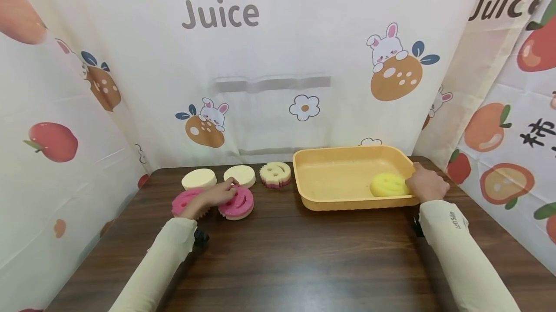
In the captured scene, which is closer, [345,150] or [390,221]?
[390,221]

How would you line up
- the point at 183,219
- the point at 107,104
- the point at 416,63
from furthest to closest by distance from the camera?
the point at 107,104
the point at 416,63
the point at 183,219

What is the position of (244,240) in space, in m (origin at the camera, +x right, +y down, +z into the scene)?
(-0.080, 0.227, 0.490)

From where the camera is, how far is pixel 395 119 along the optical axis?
2.044 ft

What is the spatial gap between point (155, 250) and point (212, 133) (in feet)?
1.243

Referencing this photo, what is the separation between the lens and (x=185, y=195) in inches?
22.67

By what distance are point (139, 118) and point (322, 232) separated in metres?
0.642

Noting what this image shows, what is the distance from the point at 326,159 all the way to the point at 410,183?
25.6cm

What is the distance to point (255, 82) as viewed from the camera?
0.517 metres

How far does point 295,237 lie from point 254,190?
0.703ft

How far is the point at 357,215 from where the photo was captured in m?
0.545

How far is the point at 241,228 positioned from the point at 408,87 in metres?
0.620

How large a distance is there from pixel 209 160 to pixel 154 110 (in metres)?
0.249

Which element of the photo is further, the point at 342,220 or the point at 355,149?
the point at 355,149

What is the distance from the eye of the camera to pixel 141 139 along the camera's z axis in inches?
25.87

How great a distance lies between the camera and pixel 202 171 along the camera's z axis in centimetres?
65.7

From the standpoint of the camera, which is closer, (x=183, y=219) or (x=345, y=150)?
(x=183, y=219)

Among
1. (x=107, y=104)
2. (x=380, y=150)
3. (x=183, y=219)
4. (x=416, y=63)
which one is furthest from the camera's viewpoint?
(x=380, y=150)

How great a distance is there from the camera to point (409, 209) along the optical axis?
0.531 metres

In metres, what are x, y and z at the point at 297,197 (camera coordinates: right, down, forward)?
(0.058, 0.138, 0.603)

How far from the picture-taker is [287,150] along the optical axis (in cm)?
69.2

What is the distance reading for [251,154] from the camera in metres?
0.703

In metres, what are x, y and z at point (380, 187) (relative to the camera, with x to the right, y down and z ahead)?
(0.291, 0.097, 0.572)
